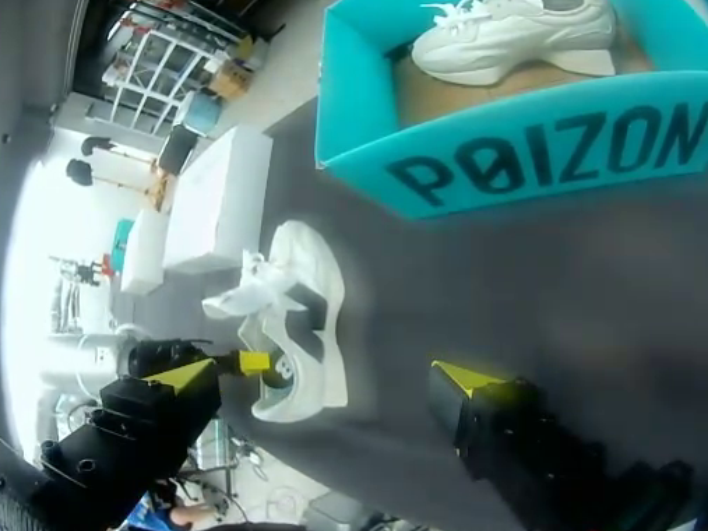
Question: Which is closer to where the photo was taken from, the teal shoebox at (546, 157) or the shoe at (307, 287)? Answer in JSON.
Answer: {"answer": "teal shoebox"}

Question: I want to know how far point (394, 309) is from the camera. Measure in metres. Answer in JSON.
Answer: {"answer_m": 0.355}

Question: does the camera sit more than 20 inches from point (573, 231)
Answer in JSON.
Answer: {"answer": false}

